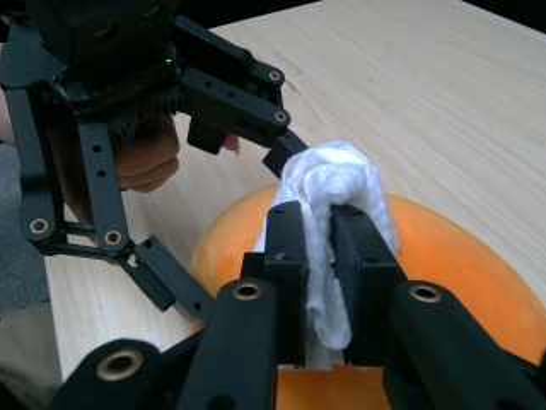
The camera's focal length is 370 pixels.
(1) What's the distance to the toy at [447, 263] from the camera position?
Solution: 107 mm
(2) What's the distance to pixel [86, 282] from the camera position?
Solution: 247 mm
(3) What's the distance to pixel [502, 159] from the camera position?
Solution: 309 mm
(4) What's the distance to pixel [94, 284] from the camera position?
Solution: 246 mm
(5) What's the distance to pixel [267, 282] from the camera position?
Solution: 70 mm
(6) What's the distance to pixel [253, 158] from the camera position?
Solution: 325 mm
